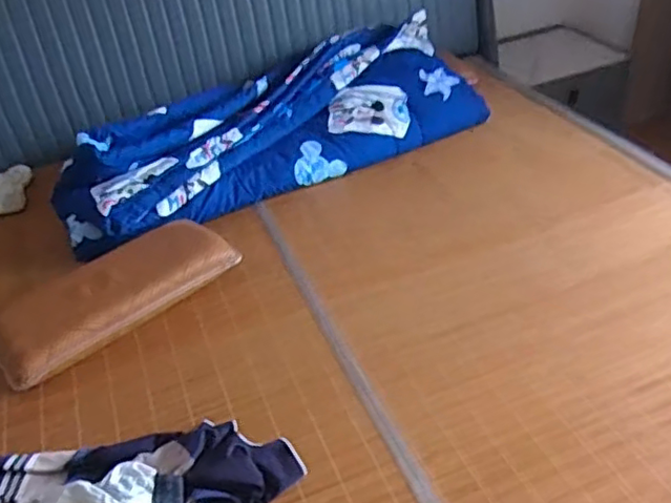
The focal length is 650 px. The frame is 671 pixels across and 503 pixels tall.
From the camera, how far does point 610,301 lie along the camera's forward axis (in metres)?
1.248

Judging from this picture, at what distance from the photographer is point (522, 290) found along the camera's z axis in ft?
4.309

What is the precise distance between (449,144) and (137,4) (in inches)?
36.69

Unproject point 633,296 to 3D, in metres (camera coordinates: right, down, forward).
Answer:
(0.575, 0.087, 1.252)

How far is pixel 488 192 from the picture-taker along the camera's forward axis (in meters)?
1.575

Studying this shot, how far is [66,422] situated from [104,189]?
519mm

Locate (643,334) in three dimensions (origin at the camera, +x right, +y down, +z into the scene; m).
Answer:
(0.547, 0.147, 1.153)

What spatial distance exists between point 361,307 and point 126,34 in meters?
1.060

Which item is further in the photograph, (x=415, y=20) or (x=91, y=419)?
(x=415, y=20)

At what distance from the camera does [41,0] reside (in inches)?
66.06

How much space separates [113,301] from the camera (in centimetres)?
127.4

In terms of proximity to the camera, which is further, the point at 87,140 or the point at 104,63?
the point at 104,63

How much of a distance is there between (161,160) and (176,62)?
0.481m

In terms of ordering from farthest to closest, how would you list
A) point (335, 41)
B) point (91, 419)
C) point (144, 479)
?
point (335, 41), point (91, 419), point (144, 479)

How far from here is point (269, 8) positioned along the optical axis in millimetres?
1910

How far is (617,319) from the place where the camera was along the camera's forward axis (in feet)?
3.937

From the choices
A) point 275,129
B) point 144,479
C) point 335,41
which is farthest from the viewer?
point 335,41

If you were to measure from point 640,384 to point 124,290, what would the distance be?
3.136ft

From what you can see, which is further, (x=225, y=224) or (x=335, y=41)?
(x=335, y=41)

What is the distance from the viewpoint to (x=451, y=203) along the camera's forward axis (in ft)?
5.059

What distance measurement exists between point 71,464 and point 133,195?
0.603m

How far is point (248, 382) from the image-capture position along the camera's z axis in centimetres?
113.0

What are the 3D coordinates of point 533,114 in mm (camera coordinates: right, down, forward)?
(575, -395, 1883)
